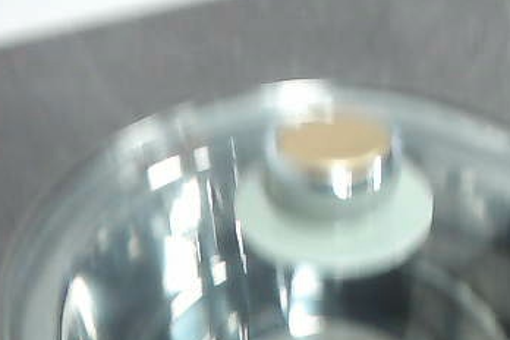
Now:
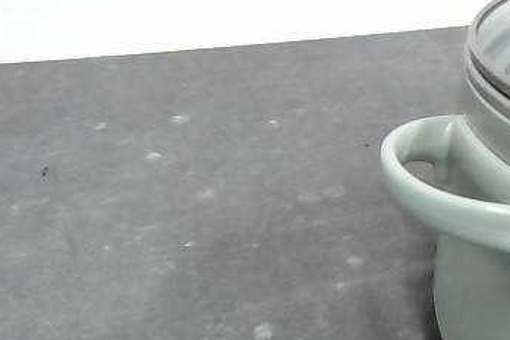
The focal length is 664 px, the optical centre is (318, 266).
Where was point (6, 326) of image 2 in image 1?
out of view
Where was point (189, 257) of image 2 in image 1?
out of view
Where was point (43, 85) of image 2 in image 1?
out of view
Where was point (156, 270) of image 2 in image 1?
out of view
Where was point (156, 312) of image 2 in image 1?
out of view
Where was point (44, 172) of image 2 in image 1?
out of view
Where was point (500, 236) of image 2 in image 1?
out of view
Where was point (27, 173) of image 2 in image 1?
out of view
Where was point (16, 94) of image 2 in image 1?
out of view
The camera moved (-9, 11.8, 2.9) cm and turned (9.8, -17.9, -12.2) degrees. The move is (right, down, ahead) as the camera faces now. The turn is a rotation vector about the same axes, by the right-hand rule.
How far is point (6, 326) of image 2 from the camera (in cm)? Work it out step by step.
Match in image 1: out of view, so can't triangulate
Estimated depth ≈ 33.0 cm
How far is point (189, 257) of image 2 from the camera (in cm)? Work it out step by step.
Match in image 1: out of view, so can't triangulate
Estimated depth ≈ 37.6 cm
